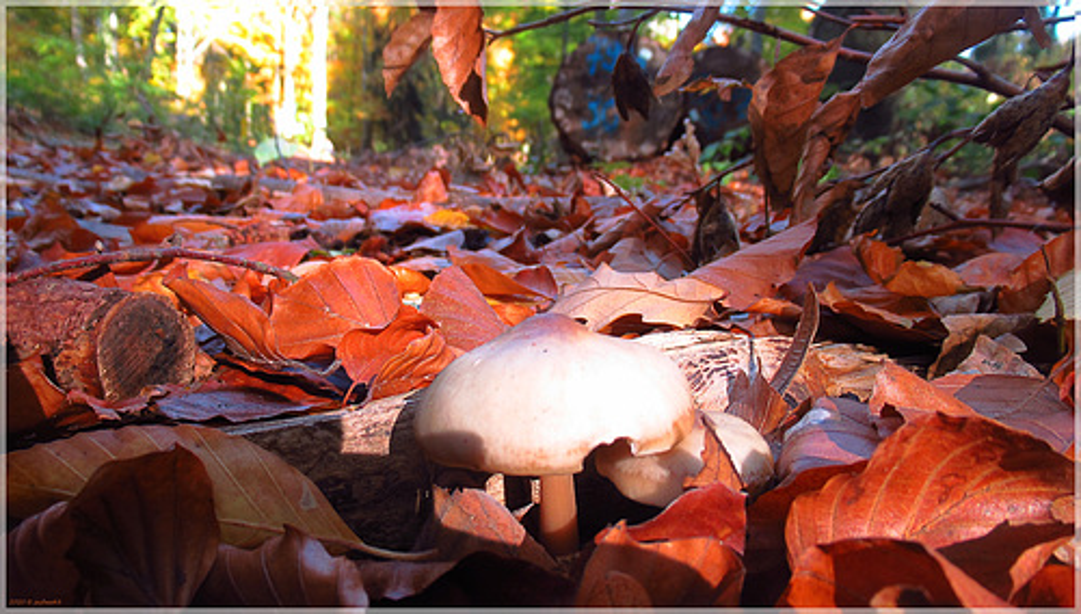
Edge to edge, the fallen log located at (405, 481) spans 0.040 m.
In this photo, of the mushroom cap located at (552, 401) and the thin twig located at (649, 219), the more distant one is the thin twig.
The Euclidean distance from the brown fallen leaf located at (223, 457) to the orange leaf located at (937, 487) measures 0.155 m.
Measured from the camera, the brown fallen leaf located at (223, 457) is 0.170 m away.
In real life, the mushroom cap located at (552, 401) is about 0.057 m long.
